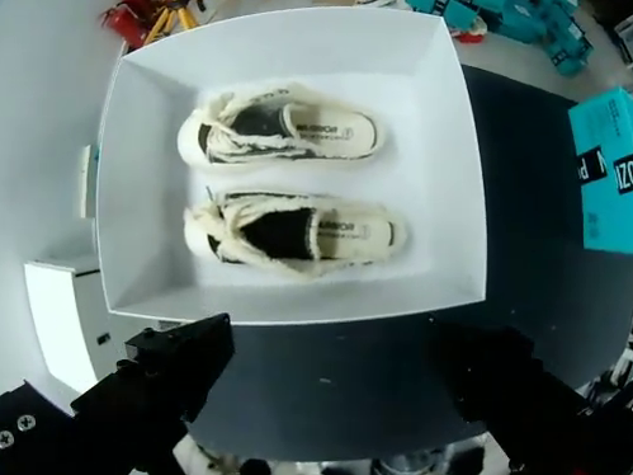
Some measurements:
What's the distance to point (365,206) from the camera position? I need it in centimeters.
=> It's roughly 30.6 centimeters from the lens.
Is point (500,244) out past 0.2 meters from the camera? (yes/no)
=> Yes.
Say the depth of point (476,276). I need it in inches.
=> Around 8.6 inches.
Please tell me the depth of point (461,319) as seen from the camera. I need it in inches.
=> 13.6 inches.
